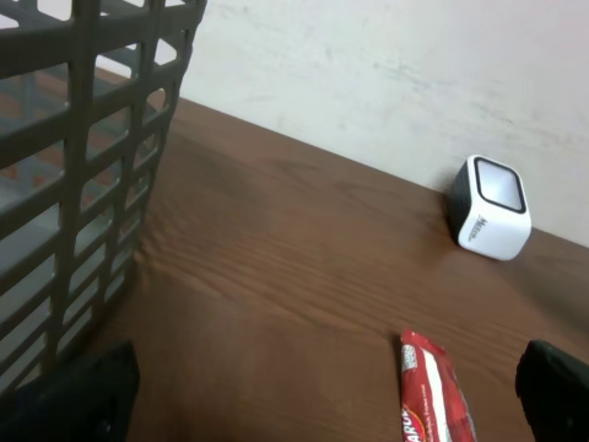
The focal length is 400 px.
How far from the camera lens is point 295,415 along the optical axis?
0.256 meters

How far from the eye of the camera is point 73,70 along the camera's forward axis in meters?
0.110

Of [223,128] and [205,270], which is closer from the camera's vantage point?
[205,270]

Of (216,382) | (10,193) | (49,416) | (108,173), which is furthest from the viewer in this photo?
(10,193)

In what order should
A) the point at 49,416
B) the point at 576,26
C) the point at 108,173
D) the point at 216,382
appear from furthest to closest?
1. the point at 576,26
2. the point at 216,382
3. the point at 108,173
4. the point at 49,416

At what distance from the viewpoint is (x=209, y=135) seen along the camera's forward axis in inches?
20.68

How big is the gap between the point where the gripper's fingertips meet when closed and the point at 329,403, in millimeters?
197

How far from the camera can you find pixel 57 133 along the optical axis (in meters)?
0.116

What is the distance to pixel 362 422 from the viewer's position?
265mm

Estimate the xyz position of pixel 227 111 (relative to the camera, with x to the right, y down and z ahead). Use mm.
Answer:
(-97, -162, 595)

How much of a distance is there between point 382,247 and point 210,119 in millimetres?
300

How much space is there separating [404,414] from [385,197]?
322 mm

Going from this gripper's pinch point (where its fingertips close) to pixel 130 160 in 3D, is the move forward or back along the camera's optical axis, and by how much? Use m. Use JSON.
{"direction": "forward", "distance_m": 0.079}

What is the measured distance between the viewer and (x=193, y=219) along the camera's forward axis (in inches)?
15.03

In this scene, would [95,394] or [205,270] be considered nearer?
[95,394]

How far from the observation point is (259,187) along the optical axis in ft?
1.513

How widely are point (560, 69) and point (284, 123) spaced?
15.01 inches

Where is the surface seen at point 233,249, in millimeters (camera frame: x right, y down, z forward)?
(-54, 26, 366)

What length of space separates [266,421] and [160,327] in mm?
96

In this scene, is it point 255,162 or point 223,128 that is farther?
point 223,128

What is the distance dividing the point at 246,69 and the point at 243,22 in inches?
2.32

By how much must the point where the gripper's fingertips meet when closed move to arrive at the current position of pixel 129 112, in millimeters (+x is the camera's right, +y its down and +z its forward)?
(-68, -74, 59)

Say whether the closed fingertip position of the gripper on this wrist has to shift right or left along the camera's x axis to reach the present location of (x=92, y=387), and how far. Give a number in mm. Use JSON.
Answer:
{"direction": "left", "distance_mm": 48}

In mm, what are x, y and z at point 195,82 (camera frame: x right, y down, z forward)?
(-140, -197, 581)

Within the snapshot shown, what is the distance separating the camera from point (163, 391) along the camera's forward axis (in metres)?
0.245

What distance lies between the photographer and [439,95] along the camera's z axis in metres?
0.537

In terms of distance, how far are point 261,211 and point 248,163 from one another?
0.320ft
